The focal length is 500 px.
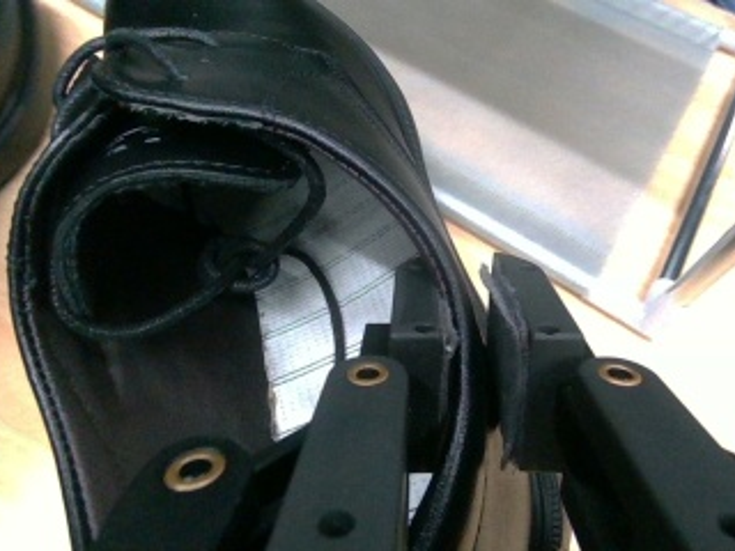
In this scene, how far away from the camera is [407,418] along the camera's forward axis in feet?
0.211

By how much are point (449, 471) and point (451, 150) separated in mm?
205

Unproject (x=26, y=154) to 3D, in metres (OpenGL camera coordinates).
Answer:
(-0.155, 0.055, -0.243)

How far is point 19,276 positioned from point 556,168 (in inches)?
8.98

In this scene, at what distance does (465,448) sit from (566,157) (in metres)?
0.221

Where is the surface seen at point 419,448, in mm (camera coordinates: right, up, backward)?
(8, -27, -77)

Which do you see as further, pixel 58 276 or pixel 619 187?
pixel 619 187

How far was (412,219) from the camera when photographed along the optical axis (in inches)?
3.72

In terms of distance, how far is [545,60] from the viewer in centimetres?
30.1

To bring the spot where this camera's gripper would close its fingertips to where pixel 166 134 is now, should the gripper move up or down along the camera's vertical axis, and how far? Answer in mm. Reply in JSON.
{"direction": "up", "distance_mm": 36}

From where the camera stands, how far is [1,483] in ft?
0.570

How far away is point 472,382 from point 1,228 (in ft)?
0.732

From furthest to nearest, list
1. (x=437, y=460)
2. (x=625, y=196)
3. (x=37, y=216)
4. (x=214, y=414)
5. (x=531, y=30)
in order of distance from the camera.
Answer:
1. (x=531, y=30)
2. (x=625, y=196)
3. (x=214, y=414)
4. (x=37, y=216)
5. (x=437, y=460)

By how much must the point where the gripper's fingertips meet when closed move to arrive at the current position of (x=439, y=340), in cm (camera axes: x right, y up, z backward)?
(-0.8, -0.4, 3.3)

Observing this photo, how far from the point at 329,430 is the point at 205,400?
11.8cm

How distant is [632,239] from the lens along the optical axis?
23.1 cm

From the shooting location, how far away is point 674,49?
32.1cm

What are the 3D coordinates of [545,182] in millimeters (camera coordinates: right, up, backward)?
(91, 47, -246)

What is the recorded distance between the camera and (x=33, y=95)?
0.252 metres

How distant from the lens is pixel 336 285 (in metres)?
0.178

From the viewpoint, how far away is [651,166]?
0.258 meters

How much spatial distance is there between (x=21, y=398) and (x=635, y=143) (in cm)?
30.7

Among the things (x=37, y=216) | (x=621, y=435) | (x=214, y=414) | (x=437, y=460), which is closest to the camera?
(x=621, y=435)

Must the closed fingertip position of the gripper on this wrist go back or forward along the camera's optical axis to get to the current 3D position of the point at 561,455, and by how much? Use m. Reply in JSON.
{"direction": "back", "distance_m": 0.038}

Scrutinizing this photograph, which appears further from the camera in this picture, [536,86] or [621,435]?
[536,86]

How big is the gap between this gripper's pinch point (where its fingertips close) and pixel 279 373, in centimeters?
9.2
